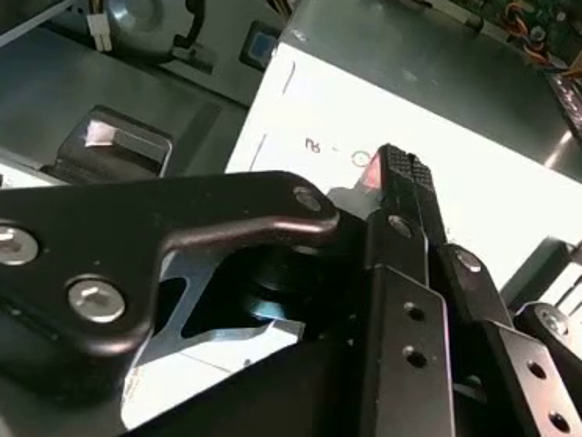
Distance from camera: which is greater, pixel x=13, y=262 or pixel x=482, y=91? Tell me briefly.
Probably pixel x=482, y=91.
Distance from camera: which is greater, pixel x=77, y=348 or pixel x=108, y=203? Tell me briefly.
Probably pixel x=108, y=203.
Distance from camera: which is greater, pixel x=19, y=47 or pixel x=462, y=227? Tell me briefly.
Probably pixel x=19, y=47.
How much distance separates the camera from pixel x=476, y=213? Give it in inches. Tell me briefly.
I'd estimate 8.5 inches.
